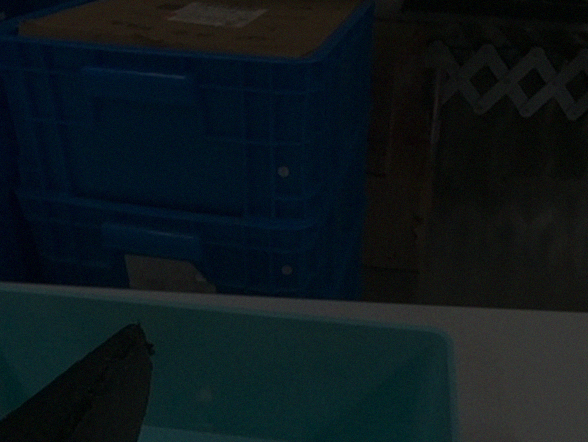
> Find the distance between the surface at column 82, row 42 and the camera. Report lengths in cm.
57.7
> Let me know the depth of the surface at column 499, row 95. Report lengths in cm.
142.0
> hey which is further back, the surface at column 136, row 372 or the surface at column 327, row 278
surface at column 327, row 278
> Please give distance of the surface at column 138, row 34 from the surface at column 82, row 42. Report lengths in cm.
9.0
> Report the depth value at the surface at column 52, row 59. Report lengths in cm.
58.7
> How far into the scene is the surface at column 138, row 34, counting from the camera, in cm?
65.7
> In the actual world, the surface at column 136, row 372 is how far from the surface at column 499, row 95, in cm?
144.9
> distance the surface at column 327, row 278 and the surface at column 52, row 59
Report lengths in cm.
36.3
